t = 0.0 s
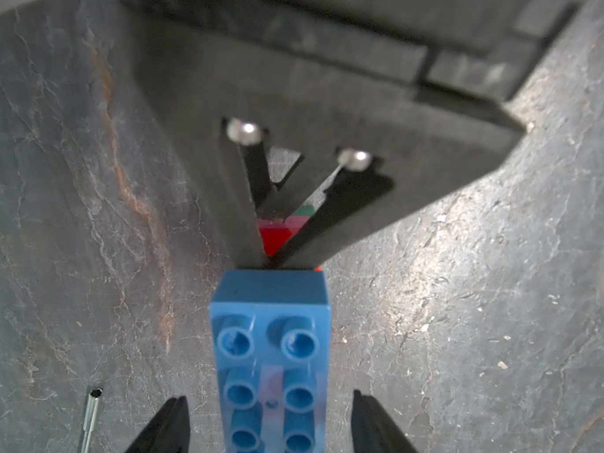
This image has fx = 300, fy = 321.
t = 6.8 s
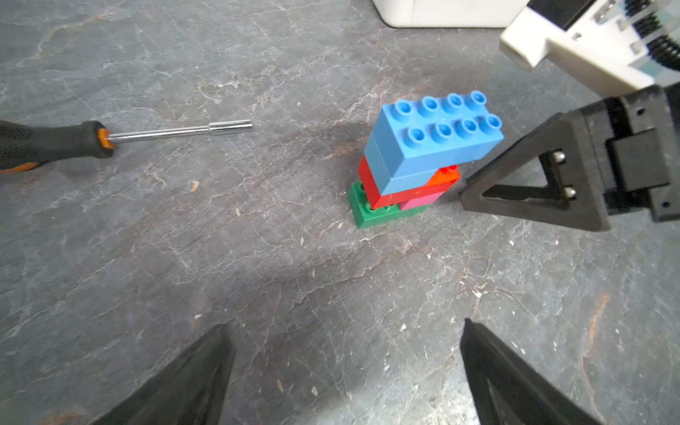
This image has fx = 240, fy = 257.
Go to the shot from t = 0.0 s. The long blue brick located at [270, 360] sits 0.026 m from the gripper's fingertips.
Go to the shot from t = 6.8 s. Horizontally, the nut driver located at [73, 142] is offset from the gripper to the left.
